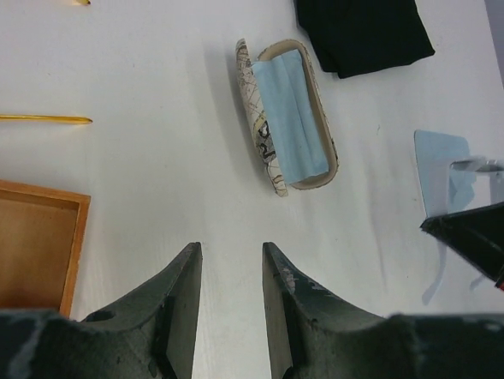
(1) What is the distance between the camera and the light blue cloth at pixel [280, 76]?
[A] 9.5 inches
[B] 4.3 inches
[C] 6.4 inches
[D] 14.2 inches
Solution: [D] 14.2 inches
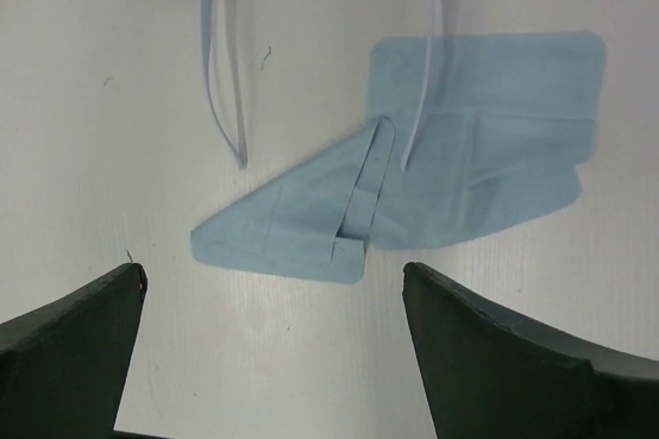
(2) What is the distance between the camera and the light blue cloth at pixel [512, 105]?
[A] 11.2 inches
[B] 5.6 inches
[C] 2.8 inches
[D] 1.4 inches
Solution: [A] 11.2 inches
